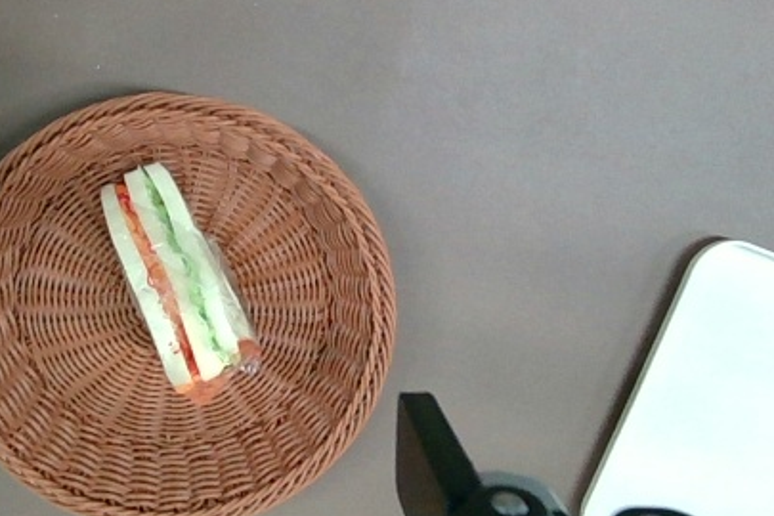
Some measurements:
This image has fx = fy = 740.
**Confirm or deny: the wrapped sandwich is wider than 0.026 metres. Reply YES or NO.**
YES

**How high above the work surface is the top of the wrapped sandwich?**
Approx. 0.132 metres

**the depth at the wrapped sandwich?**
Approx. 0.418 metres

